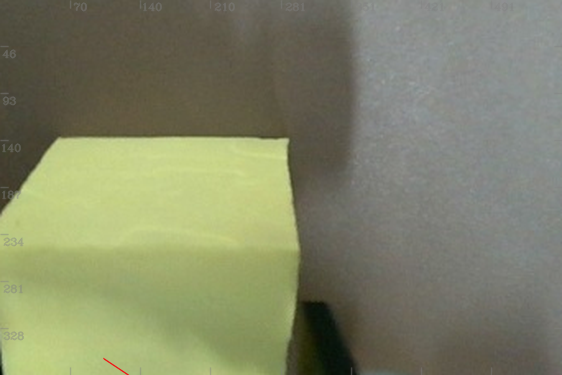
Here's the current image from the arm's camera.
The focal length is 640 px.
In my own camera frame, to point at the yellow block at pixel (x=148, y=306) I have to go up.
